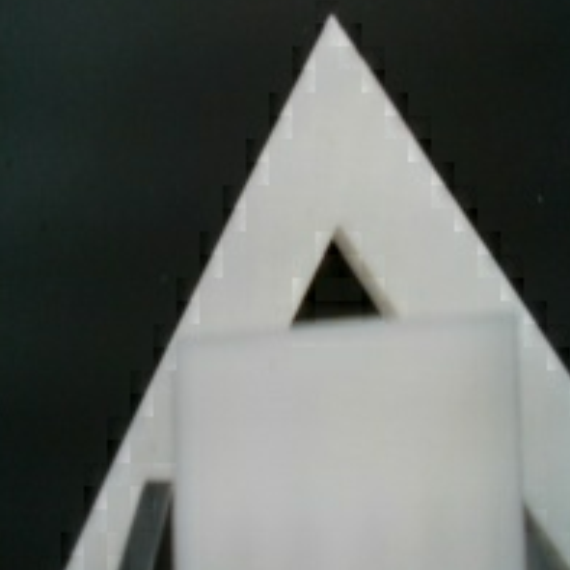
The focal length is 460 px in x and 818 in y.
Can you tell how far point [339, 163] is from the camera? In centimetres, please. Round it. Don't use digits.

Eleven centimetres.

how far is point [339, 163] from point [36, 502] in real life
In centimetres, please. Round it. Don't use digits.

Eleven centimetres.

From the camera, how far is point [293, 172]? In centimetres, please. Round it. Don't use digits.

Eleven centimetres.

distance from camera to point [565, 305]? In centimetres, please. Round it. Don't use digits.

Fourteen centimetres.

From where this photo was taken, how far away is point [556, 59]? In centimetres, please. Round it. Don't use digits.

Fourteen centimetres.

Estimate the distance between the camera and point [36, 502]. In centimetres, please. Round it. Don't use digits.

Fourteen centimetres.

